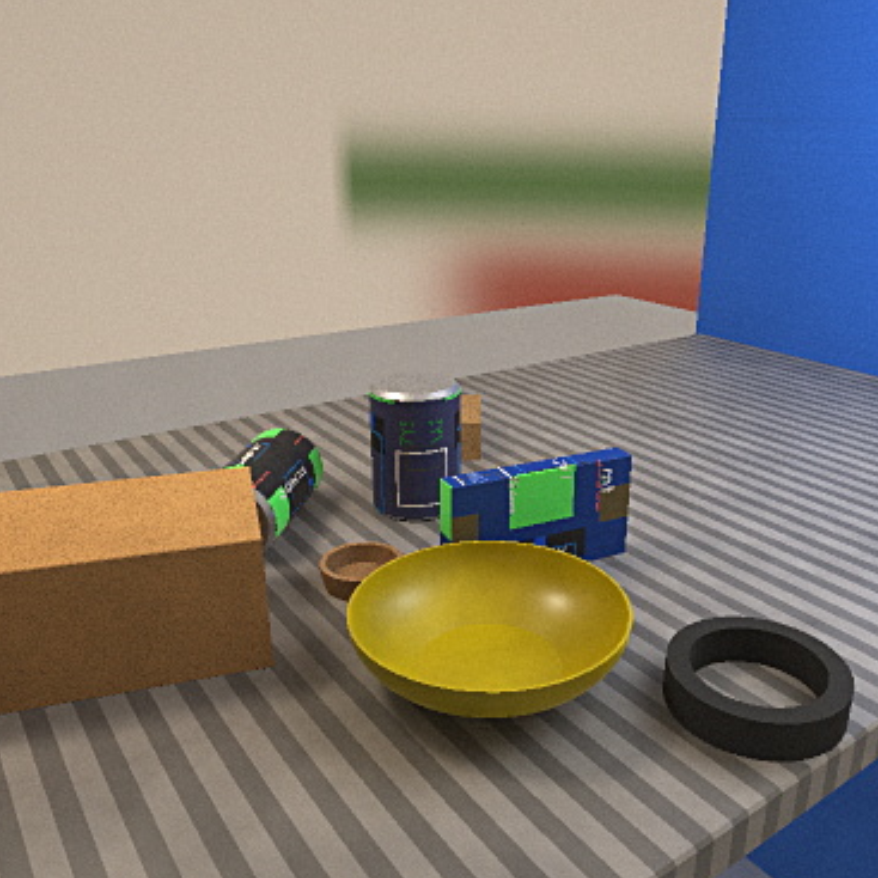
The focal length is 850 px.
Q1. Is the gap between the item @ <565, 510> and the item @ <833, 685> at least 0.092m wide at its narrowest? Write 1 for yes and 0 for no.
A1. 1

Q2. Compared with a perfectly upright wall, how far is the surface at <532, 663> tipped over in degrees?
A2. 90

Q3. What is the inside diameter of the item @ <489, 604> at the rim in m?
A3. 0.162

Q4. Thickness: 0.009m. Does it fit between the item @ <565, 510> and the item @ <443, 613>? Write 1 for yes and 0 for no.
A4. 0

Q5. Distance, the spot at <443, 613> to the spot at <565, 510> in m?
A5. 0.121

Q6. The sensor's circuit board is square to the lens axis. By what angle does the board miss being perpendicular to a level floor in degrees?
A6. 20

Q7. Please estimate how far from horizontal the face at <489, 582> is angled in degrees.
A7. 43

